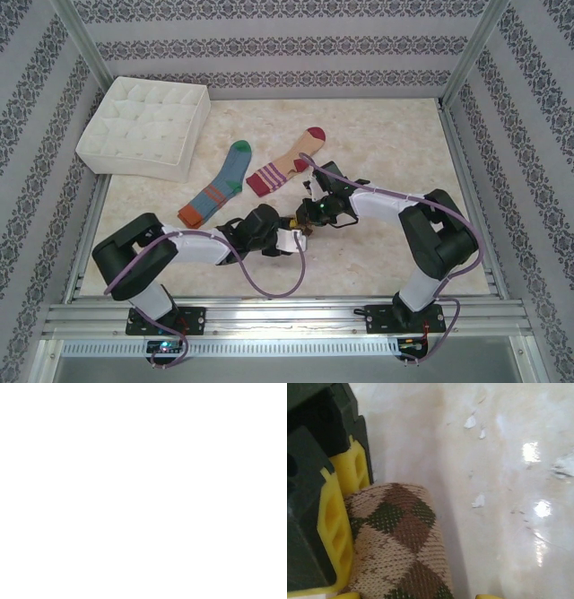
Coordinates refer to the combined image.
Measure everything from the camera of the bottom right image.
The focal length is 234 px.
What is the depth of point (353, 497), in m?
0.098
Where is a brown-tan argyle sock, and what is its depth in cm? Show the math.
Pixel: (402, 578)
Endpoints: (348, 584), (448, 567)
Size in the image = sqrt((448 - 348)**2 + (584 - 567)**2) = 101 px
True size ~ 4.1 cm
Distance = focal length * true size / size in the image = 234 * 4.1 / 101 = 9.5 cm
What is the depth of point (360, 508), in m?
0.096
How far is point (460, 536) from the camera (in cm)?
12.3
